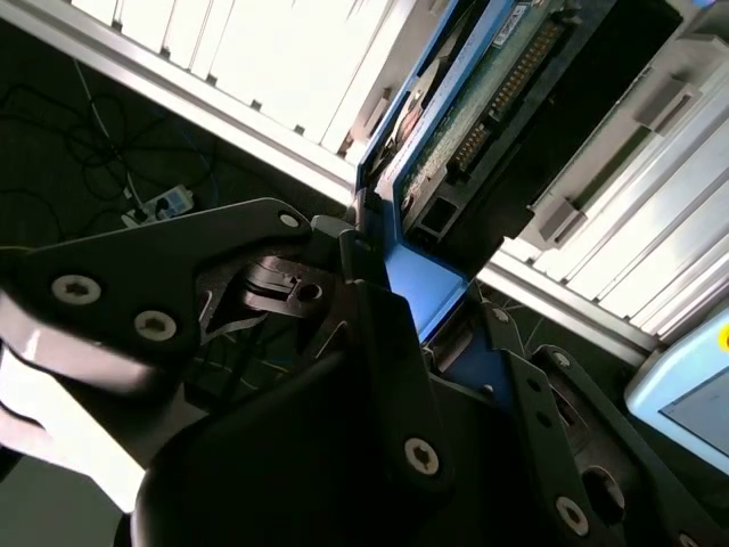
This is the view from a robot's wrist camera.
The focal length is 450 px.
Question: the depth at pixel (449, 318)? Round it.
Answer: roughly 14 centimetres

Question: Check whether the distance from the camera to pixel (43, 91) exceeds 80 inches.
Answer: no

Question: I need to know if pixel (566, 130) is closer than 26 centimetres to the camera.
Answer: yes

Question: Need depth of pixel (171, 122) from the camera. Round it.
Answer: roughly 120 centimetres

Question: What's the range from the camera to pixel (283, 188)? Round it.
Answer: roughly 127 centimetres

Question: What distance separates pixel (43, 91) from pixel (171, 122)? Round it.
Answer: roughly 35 centimetres

